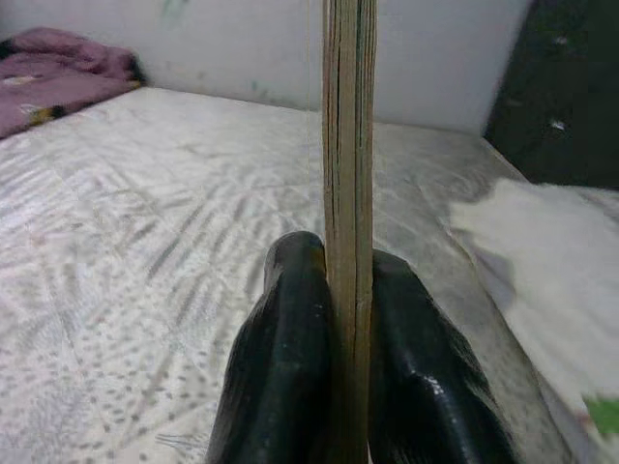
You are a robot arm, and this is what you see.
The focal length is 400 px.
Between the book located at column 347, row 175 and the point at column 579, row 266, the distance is 19.9 in.
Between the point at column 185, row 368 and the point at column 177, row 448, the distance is 3.4 in.
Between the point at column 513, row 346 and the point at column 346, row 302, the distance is 21.6 in.
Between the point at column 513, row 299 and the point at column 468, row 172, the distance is 25.6 in.
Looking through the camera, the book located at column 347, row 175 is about 2.7 in away.
